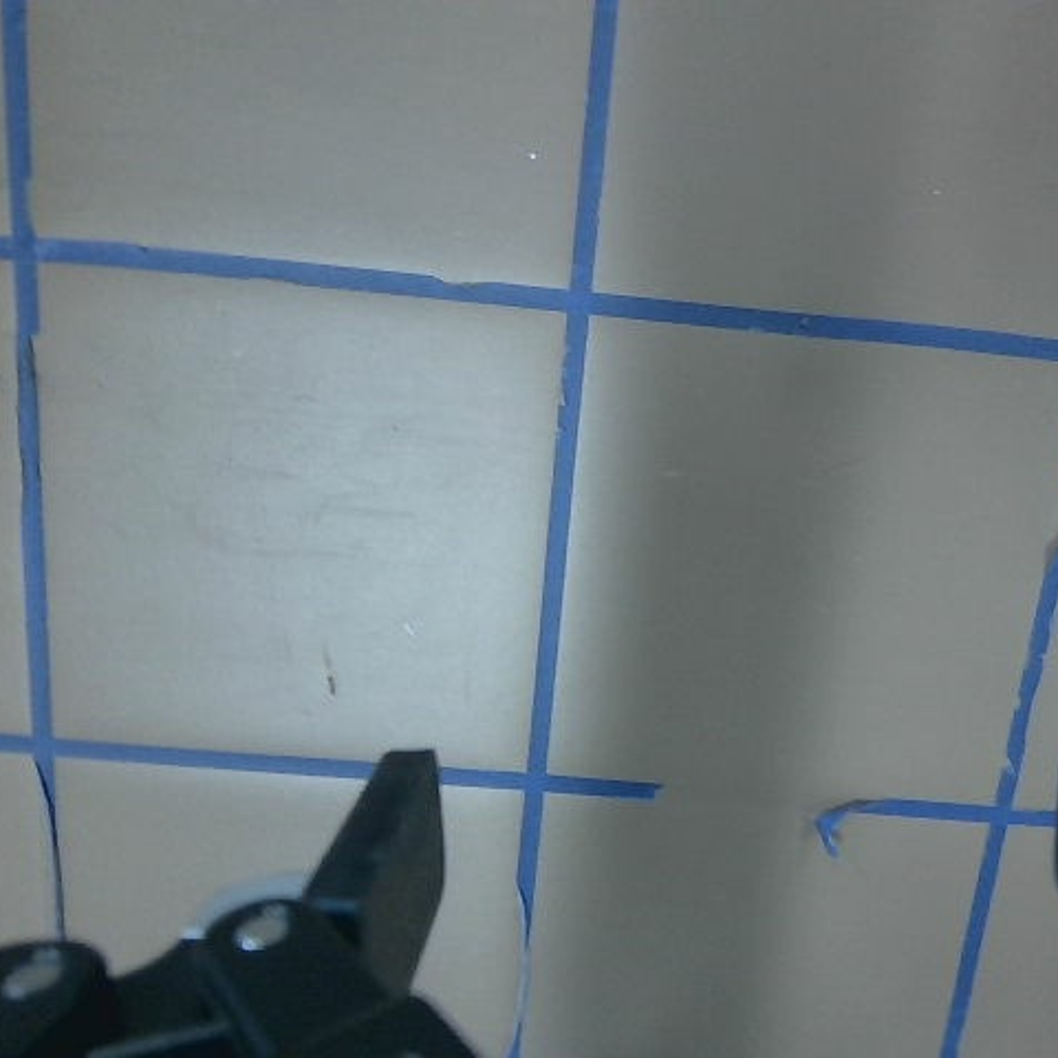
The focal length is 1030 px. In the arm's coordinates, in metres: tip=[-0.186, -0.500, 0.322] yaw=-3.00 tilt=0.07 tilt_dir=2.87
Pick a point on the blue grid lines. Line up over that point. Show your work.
Blue grid lines: at (560, 552)
Where the gripper would land: (665, 446)
Offset right in the image ≈ -0.049 m
Offset up in the image ≈ -0.049 m
Image right, in the arm's axes = (cos(yaw), sin(yaw)) = (cos(-3.00), sin(-3.00)) = (-0.990, -0.141)
Image up, in the arm's axes = (-sin(yaw), cos(yaw)) = (0.141, -0.990)
Move = offset right × image right + offset up × image up = -0.049 × (-0.990, -0.141) + (-0.049) × (0.141, -0.990) = (0.042, 0.055) m
Target = tip + move = (-0.186, -0.500) + (0.042, 0.055) = (-0.144, -0.445) m
Length of the move = √(0.042² + 0.055²) = 0.069 m
Already lined up (within 0.02 m)? 0.069 ≥ 0.02, so no
